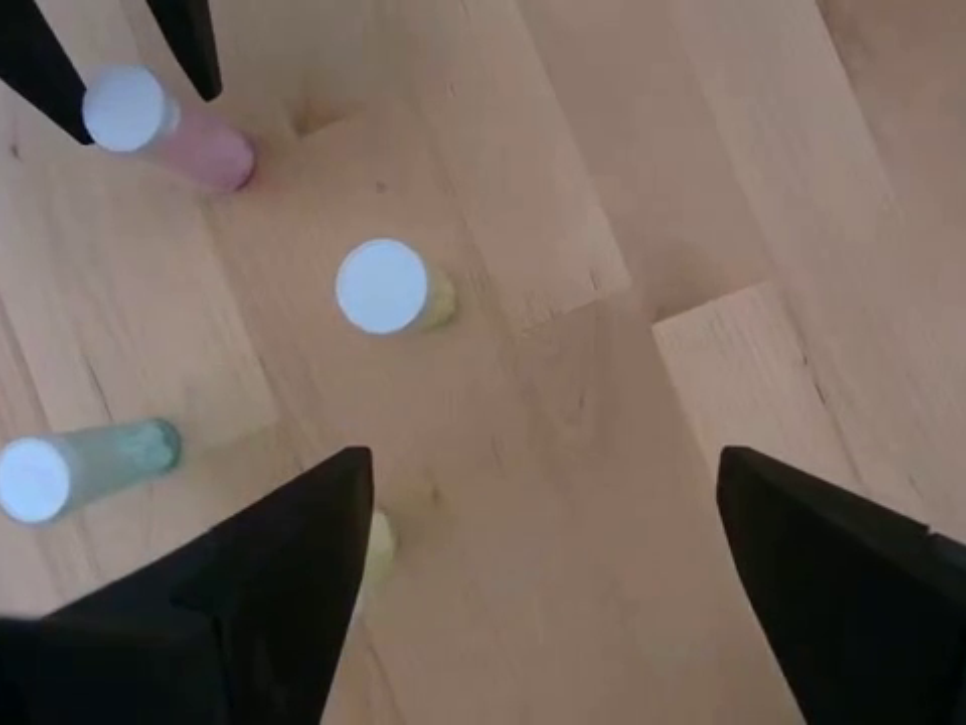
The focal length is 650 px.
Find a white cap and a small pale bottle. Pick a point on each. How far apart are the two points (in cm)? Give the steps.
White cap: at (381, 284), depth ≈ 18.2 cm
Small pale bottle: at (139, 121), depth ≈ 19.1 cm
Difference across the image ≈ 8.8 cm
Depth difference = 19.1 - 18.2 = 0.9 cm
Total distance = √(difference across the image² + depth difference²) = √(8.8² + 0.9²) = 8.8 cm
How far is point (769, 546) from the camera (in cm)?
8.9
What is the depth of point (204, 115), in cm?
21.9
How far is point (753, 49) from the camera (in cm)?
22.5
